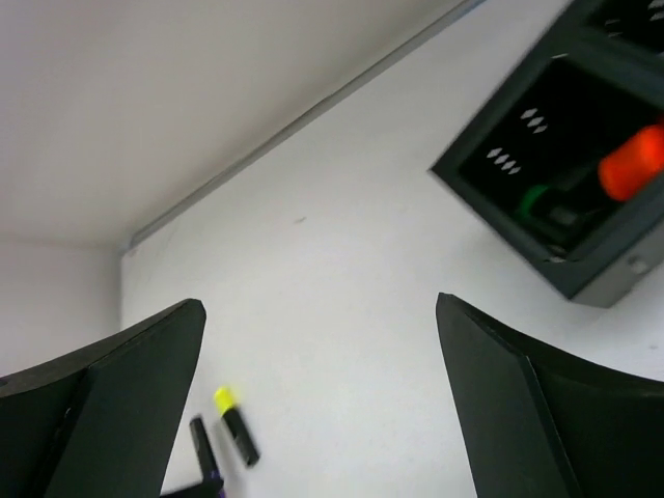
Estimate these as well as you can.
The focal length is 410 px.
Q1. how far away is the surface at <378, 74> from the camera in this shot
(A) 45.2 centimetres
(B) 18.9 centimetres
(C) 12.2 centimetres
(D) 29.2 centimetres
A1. A

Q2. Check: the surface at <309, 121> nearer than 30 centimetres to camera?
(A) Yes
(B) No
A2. B

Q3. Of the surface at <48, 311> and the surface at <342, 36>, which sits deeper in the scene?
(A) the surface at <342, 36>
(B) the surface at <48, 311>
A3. B

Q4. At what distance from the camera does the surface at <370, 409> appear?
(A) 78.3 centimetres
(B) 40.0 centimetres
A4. B

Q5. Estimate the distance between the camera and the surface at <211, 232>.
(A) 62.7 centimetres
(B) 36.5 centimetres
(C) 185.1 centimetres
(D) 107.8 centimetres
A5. A

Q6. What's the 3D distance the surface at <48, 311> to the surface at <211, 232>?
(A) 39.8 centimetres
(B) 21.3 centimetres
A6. A

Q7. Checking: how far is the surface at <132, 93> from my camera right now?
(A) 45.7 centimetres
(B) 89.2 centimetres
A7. A

